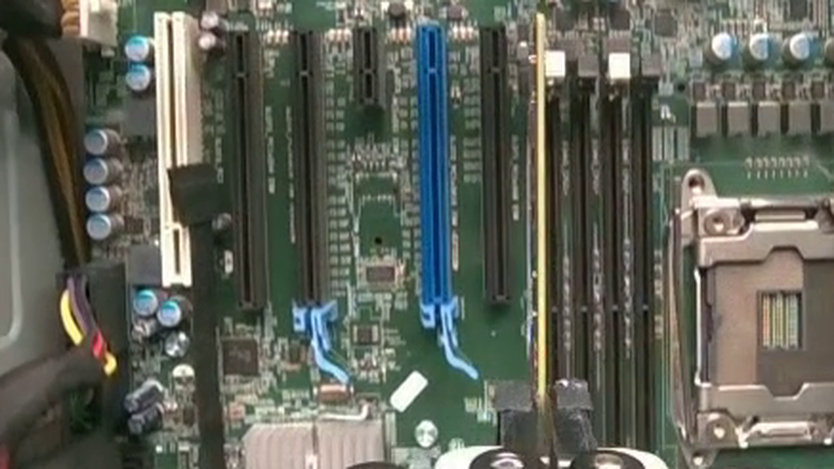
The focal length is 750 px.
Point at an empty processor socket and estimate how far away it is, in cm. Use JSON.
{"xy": [775, 317], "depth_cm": 25.3}
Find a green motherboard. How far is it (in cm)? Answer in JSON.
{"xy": [365, 222], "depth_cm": 25.1}
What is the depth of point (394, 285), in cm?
25.1
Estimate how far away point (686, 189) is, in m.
0.253
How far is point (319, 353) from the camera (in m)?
0.236
